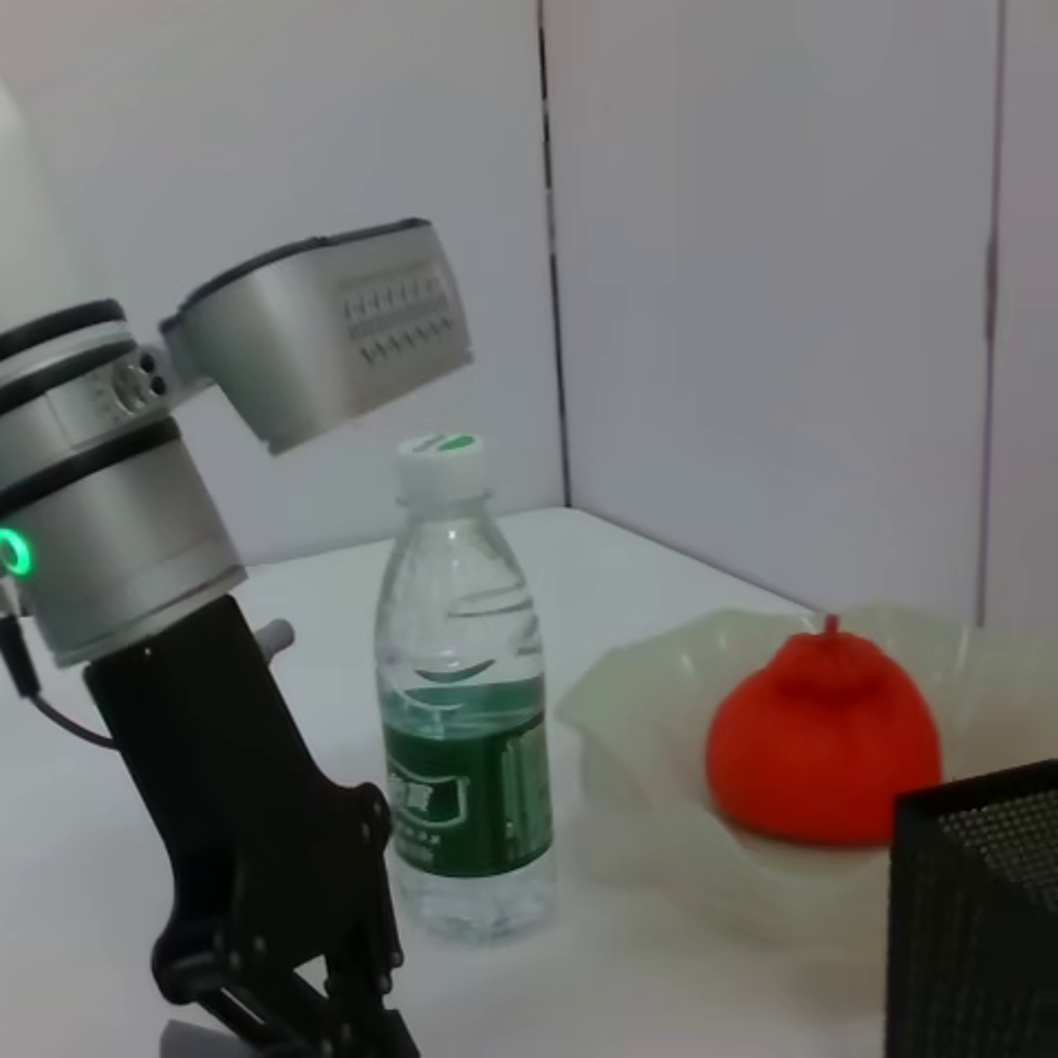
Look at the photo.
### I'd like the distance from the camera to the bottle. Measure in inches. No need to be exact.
18 inches

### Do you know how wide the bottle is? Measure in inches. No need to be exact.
2 inches

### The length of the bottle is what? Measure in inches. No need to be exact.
7 inches

